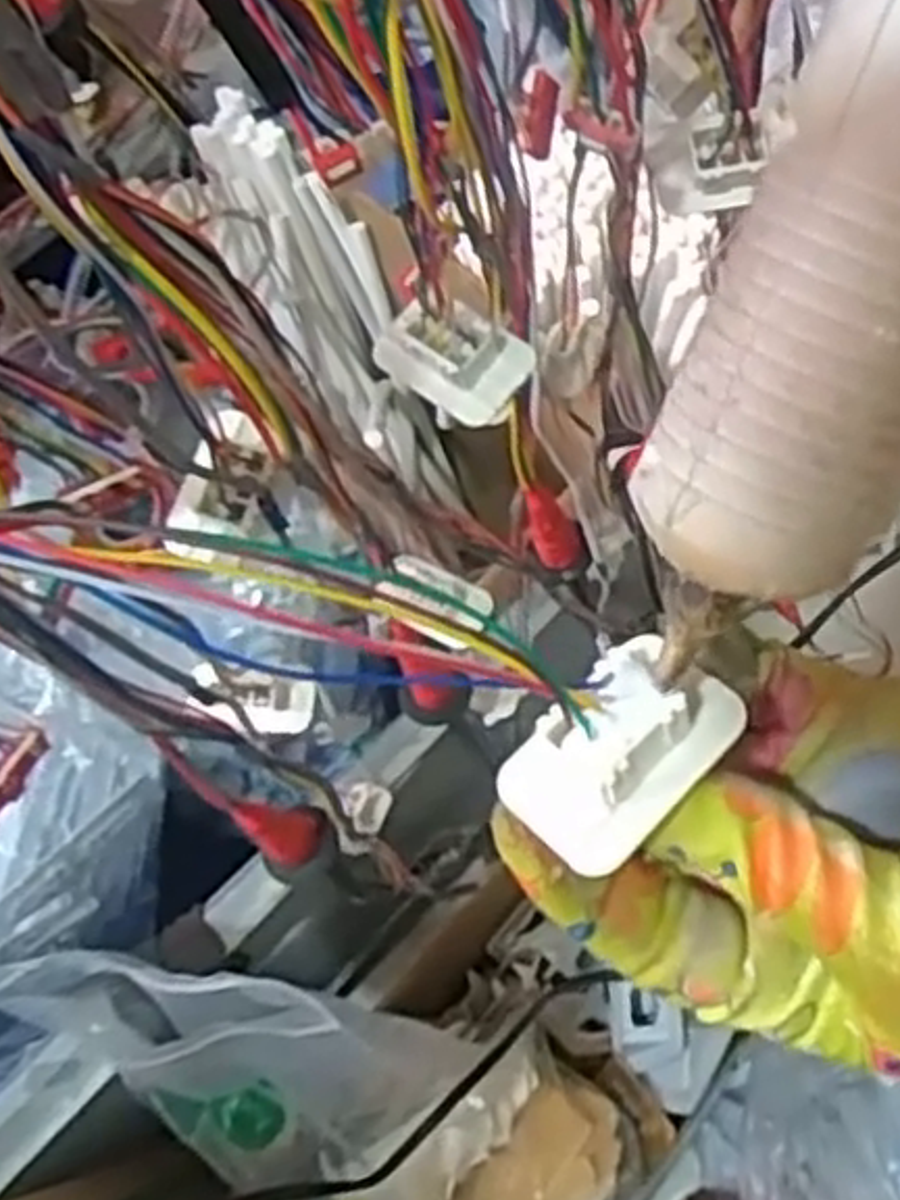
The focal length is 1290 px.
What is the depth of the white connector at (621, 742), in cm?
22.9
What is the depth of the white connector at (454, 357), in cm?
36.0
